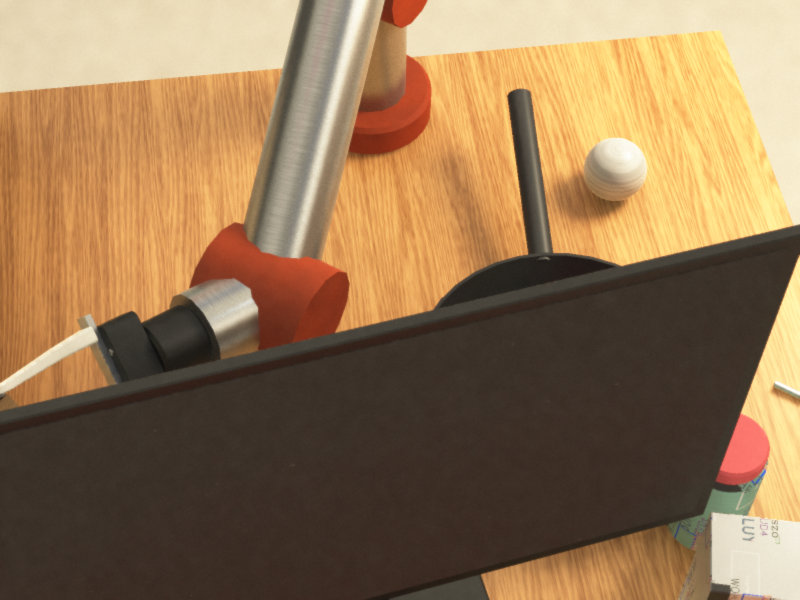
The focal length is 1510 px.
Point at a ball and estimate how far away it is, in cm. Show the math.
Location: (615, 169)
Opposite edges: (583, 169), (646, 169)
Apparent size = 646 - 583 = 63 px
True size ≈ 5.5 cm
Distance from the camera = focal length × true size / apparent size = 1510 × 5.5 / 63 = 131.8 cm
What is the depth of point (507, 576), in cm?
115.2
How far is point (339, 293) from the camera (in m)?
1.179
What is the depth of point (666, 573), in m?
1.156
